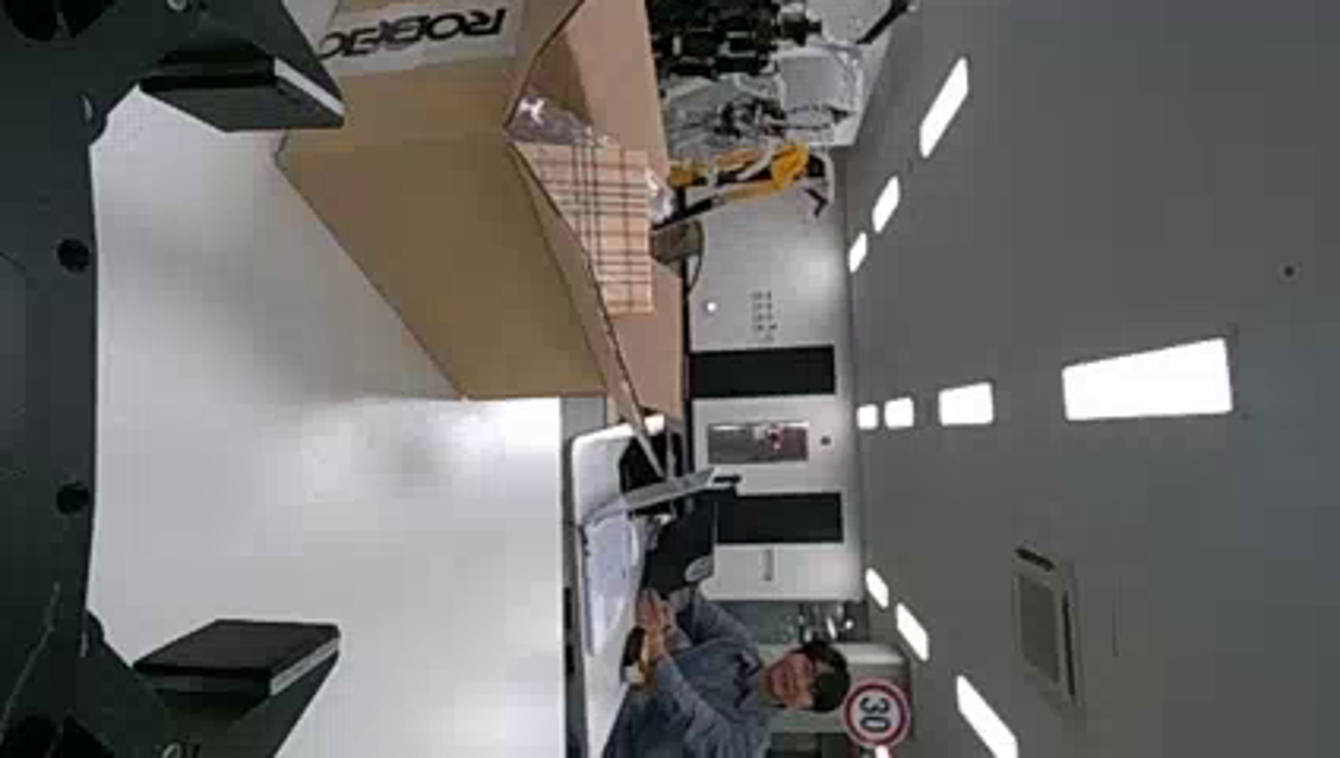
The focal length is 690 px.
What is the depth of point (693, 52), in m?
3.035
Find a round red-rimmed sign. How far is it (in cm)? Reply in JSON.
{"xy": [877, 712], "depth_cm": 461.9}
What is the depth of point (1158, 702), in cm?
292.9
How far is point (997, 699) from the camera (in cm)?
488.6
